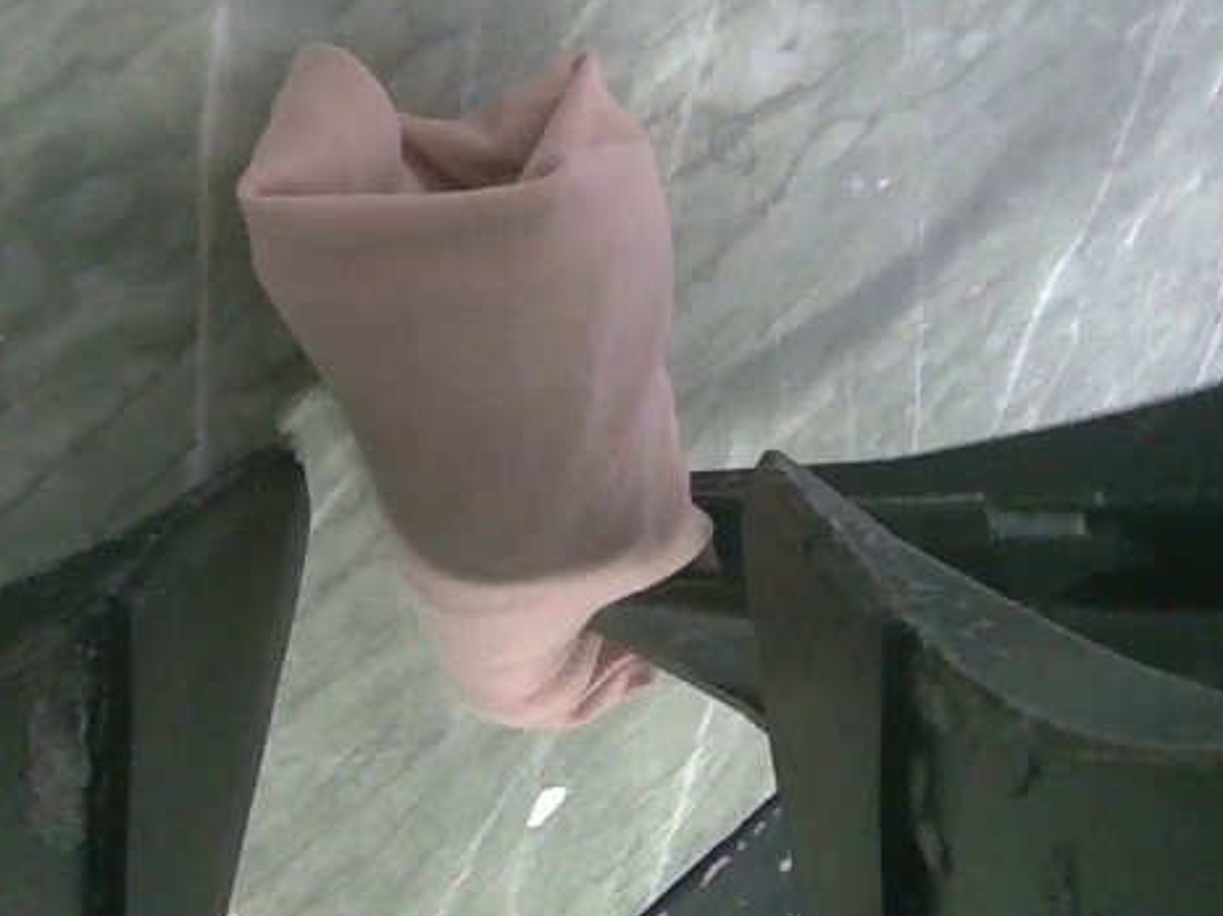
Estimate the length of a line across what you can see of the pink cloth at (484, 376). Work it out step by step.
True size: about 3.7 cm
Edge pixels: (344, 407), (665, 338)
Size in the image = sqrt((665 - 344)^2 + (407 - 338)^2) = 328 px
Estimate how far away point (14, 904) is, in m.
0.072
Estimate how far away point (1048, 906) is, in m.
0.059
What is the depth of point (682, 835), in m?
0.279
